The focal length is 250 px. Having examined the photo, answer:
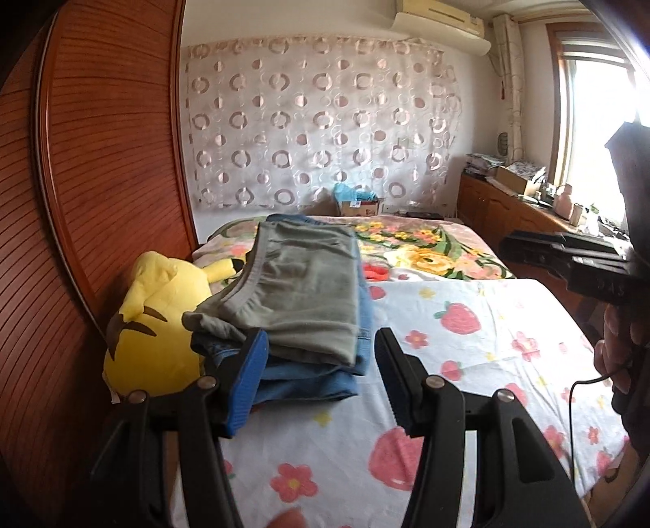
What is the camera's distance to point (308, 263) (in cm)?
29.3

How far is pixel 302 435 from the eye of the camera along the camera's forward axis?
0.211 m

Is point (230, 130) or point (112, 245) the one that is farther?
point (230, 130)

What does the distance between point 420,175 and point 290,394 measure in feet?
6.949

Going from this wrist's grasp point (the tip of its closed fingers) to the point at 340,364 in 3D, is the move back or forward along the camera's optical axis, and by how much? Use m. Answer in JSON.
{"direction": "forward", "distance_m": 0.076}

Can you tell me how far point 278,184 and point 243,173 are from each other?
0.302 m

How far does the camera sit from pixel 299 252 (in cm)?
31.0

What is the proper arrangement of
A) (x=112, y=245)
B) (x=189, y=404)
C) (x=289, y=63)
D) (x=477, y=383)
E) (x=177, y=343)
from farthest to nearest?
(x=289, y=63) → (x=112, y=245) → (x=177, y=343) → (x=477, y=383) → (x=189, y=404)

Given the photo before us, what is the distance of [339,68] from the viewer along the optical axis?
143.8 centimetres

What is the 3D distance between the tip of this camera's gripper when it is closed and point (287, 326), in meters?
0.085

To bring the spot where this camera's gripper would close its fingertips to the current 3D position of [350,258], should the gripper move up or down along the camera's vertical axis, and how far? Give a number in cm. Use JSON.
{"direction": "up", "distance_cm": 5.0}

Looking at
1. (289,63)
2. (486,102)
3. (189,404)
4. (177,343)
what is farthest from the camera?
(486,102)

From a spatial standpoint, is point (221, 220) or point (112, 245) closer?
point (112, 245)

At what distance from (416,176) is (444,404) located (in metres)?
2.169

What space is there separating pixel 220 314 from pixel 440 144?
2200mm

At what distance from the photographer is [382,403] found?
242 mm

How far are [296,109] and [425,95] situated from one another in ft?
3.455

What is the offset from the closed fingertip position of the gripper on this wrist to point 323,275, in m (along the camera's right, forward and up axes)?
(0.002, 0.148, 0.028)

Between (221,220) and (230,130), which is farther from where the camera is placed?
(221,220)

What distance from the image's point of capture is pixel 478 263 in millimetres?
1039

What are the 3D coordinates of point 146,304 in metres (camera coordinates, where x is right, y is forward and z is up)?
(-0.383, 0.438, -0.075)

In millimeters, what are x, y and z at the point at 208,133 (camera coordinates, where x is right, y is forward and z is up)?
(-907, 1616, 1088)

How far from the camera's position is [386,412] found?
23.3cm

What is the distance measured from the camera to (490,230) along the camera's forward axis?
1648 mm

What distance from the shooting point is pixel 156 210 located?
0.769 m

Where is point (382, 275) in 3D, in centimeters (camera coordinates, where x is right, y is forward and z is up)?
(23.0, 93.9, -2.0)

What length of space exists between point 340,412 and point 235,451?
0.391 ft
